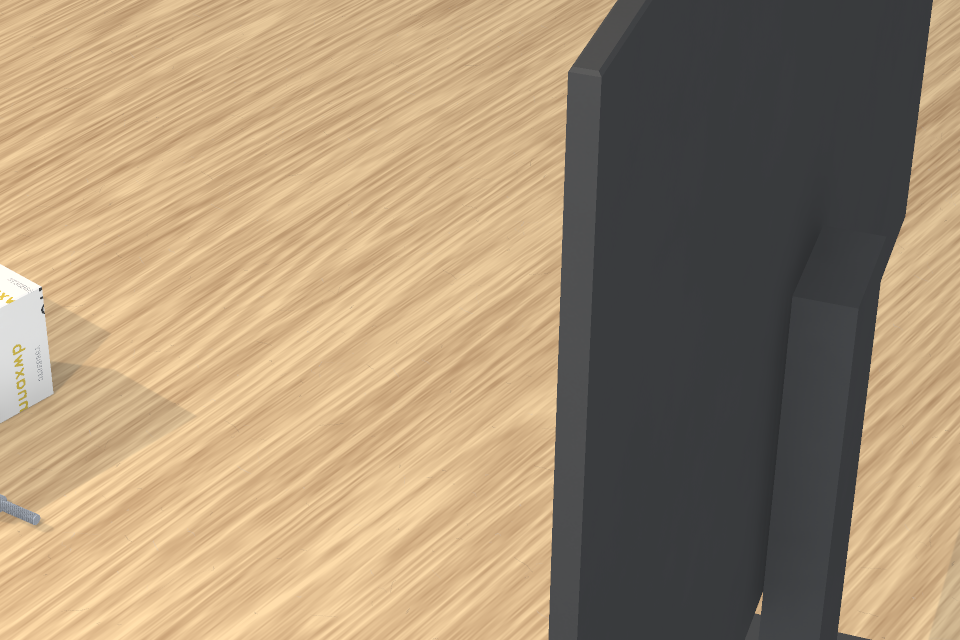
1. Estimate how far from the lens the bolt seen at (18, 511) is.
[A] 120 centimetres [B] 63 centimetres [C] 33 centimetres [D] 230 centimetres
A
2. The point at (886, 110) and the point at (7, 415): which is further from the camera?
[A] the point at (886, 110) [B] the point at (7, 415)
B
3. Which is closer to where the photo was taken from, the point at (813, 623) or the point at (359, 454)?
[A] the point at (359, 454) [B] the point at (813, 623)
B
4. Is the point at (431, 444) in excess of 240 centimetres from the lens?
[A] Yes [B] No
B
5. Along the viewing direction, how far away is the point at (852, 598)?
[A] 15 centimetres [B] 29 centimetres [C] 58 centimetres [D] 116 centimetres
D
